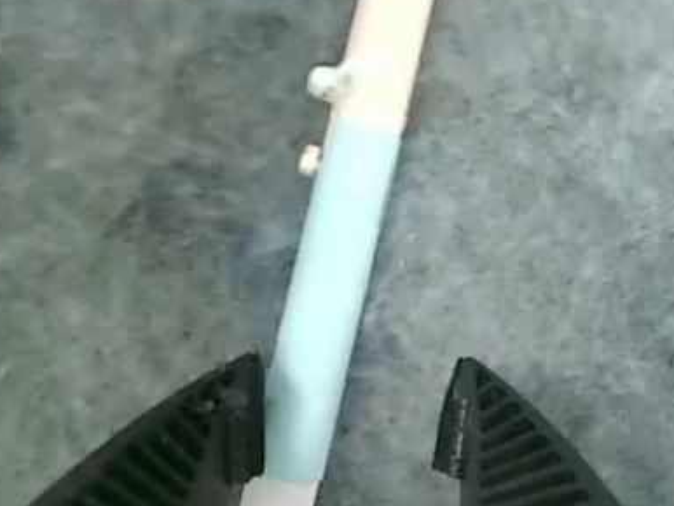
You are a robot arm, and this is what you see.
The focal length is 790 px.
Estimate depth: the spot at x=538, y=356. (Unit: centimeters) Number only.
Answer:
13.8
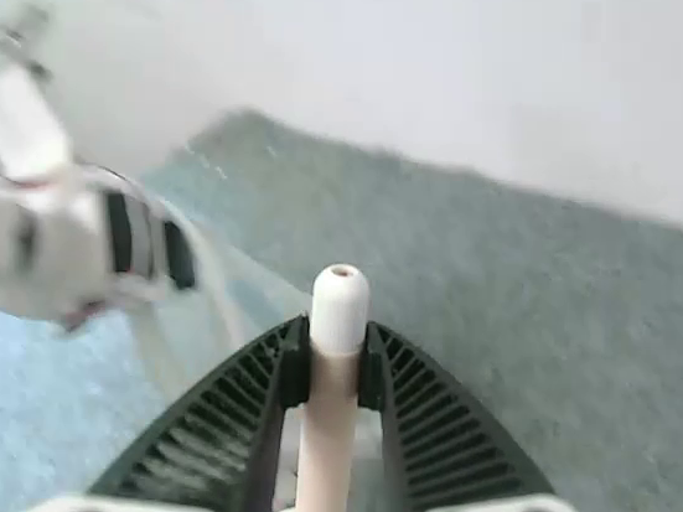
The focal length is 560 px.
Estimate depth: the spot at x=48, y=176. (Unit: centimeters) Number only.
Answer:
21.2
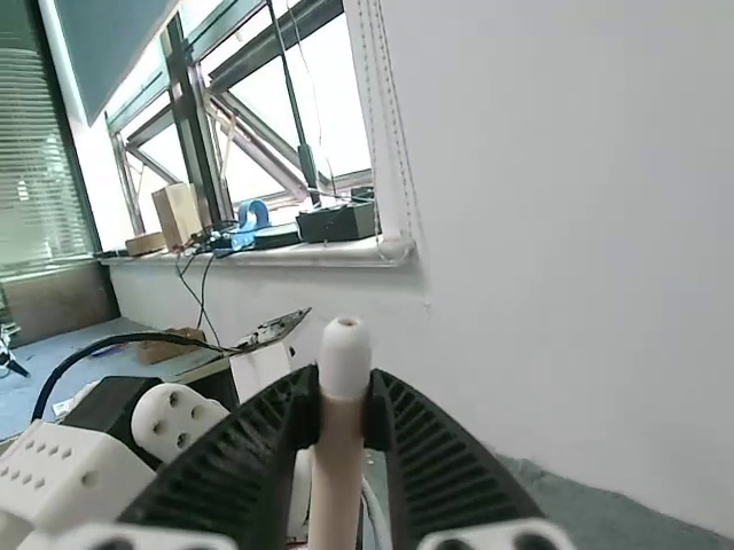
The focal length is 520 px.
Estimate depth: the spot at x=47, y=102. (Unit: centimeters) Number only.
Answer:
217.2
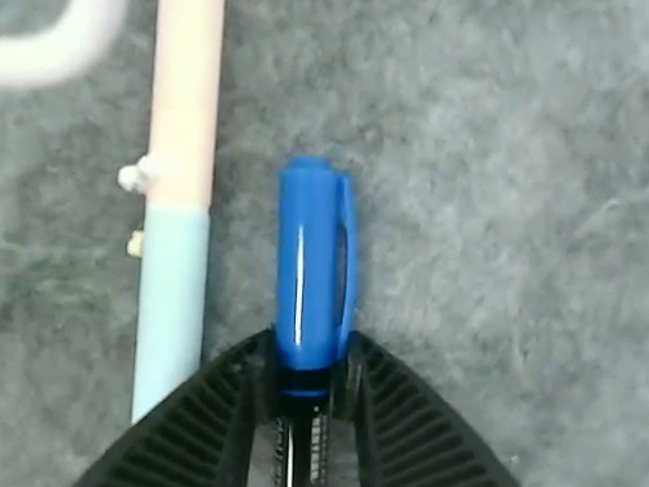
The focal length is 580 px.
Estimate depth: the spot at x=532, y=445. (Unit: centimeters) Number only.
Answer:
12.3
